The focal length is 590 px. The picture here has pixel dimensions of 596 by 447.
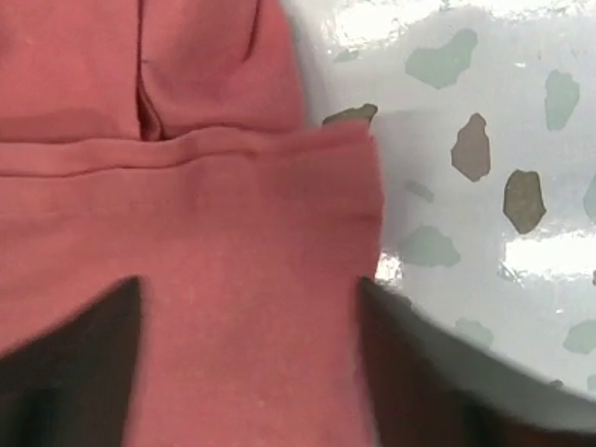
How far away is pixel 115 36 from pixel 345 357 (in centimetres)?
14.0

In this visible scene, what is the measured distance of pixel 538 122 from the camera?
7.27 inches

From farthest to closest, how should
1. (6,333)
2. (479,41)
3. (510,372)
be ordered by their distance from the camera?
(6,333)
(479,41)
(510,372)

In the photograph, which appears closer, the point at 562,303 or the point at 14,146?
the point at 562,303

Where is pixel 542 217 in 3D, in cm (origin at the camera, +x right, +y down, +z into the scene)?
(7.7, -0.2, 19.2)

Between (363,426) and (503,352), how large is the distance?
57 millimetres

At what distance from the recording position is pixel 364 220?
20.0 centimetres

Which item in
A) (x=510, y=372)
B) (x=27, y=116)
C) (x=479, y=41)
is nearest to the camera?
(x=510, y=372)

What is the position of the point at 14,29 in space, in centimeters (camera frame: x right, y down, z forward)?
(-10.6, -7.3, 21.3)

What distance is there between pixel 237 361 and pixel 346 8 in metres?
0.130

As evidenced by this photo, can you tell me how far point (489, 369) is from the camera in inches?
3.54

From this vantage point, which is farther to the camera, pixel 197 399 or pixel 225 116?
pixel 197 399

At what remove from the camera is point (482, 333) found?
0.207 meters

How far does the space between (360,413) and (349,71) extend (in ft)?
0.398

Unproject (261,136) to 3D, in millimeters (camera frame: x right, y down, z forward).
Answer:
(-12, -29, 196)

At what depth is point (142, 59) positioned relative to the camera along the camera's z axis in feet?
0.630

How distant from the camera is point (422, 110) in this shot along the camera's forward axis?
191 millimetres

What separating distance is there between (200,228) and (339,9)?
0.286ft

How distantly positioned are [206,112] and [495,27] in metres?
0.094

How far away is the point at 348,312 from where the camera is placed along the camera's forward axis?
8.29 inches

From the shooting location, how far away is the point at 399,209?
0.201 meters

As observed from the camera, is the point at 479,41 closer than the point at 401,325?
No

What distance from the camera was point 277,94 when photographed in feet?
0.631
